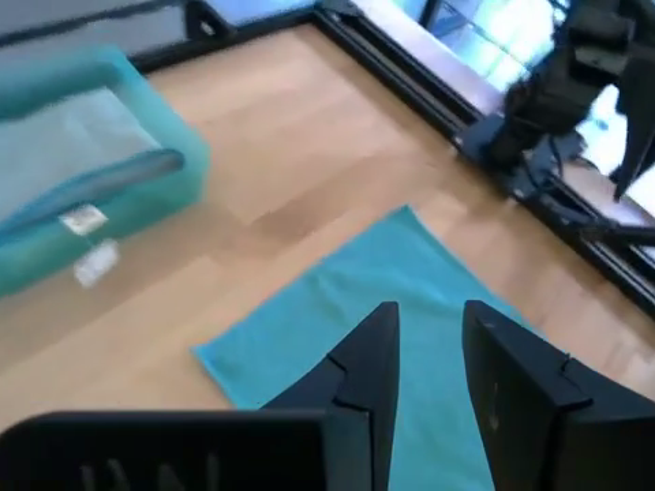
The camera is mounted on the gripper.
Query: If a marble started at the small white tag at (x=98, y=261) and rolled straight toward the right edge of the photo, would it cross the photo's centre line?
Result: yes
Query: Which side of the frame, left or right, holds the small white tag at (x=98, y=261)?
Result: left
